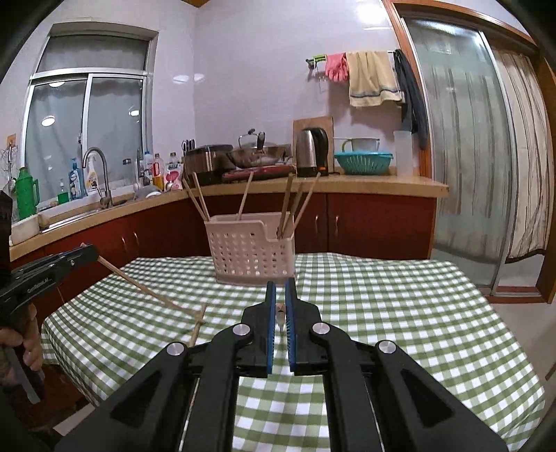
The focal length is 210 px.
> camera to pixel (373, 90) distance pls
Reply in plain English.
Pixel (373, 90) sits 86.5 centimetres from the camera.
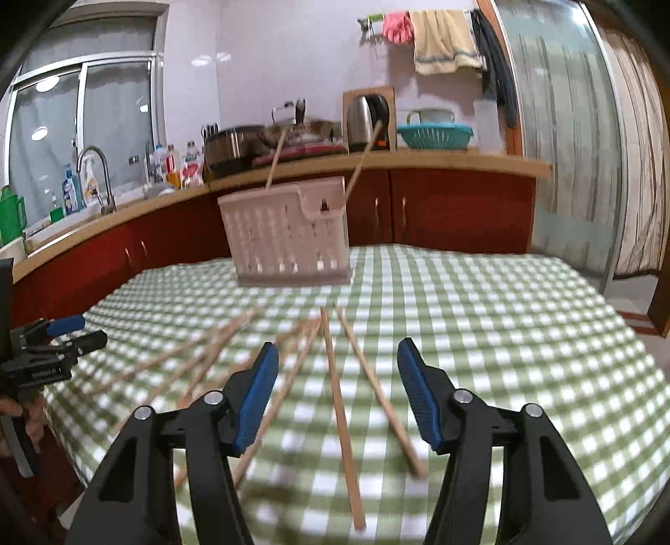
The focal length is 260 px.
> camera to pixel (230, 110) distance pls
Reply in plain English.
Pixel (230, 110) sits 133.0 centimetres from the camera.
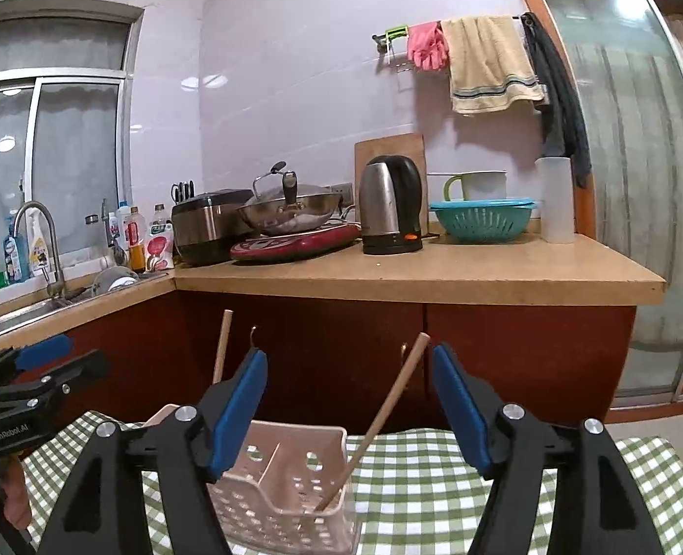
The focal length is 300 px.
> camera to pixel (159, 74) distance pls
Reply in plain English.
Pixel (159, 74) sits 113.7 centimetres from the camera.
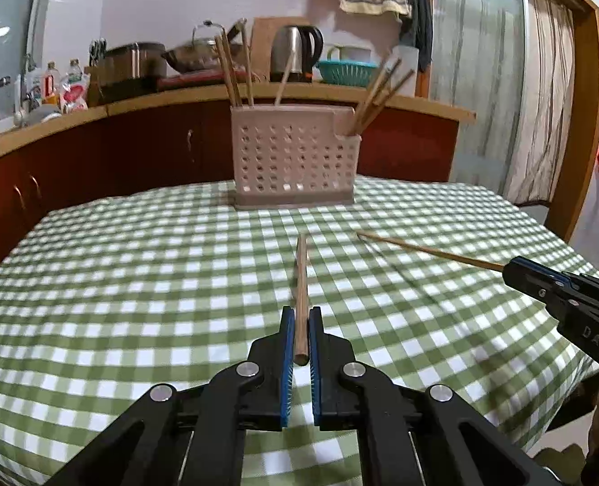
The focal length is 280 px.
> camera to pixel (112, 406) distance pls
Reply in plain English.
Pixel (112, 406) sits 13.1 centimetres from the camera.
